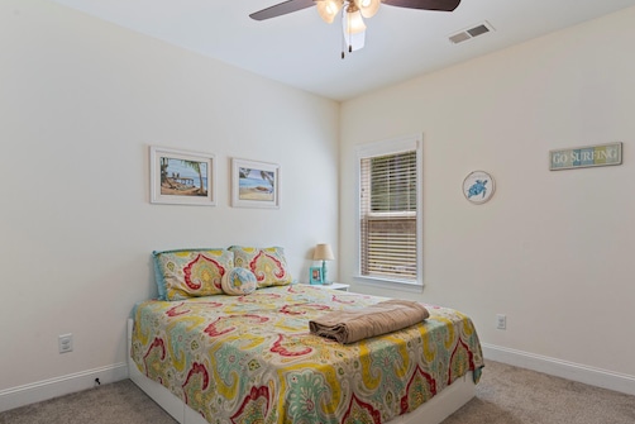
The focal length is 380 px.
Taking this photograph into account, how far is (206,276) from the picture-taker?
3.23 meters

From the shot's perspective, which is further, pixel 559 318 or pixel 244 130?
pixel 244 130

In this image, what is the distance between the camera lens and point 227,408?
184 centimetres

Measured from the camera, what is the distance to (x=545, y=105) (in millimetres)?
3036

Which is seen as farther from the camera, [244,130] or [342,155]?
[342,155]

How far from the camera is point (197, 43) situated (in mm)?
3424

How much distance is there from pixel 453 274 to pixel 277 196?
197 cm

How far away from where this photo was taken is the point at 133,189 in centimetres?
321

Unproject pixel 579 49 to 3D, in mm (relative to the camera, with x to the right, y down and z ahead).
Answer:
(2028, -1246, 2868)

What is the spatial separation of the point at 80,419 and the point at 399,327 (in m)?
2.05

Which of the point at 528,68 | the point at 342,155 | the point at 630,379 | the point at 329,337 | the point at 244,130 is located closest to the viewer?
the point at 329,337

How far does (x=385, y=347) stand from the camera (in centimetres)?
194

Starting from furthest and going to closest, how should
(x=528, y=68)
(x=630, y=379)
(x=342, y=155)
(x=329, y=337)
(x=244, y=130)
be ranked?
(x=342, y=155) > (x=244, y=130) > (x=528, y=68) > (x=630, y=379) > (x=329, y=337)

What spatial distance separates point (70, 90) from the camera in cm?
294

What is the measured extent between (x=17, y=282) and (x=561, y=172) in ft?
13.2

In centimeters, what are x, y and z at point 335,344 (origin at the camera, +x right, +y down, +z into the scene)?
(10, 66, 188)

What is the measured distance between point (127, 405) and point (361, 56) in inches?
131

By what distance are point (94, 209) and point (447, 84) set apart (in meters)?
3.26

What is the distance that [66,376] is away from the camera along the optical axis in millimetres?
2818

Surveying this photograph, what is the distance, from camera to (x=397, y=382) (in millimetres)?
1934

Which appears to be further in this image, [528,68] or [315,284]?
[315,284]

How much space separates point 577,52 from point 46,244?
417 centimetres

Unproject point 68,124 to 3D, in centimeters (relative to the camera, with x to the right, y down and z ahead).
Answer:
(-179, -62, 292)
